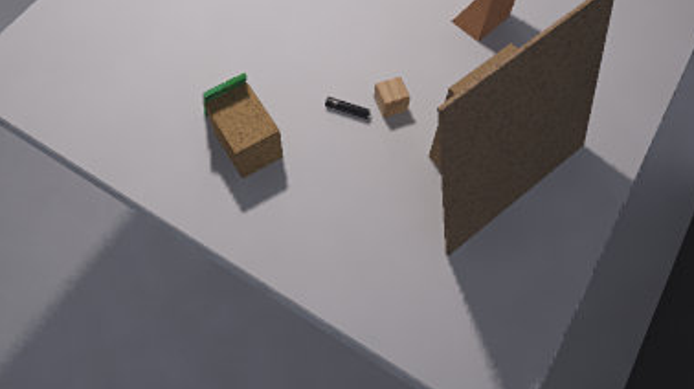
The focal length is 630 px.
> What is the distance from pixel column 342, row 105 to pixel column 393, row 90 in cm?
5.2
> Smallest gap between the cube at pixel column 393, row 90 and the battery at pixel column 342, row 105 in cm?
1.0
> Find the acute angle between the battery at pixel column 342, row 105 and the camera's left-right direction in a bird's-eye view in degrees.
20
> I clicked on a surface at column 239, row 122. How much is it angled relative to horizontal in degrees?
0
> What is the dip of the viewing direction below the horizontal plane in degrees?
65
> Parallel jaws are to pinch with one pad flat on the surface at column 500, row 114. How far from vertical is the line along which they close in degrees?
74
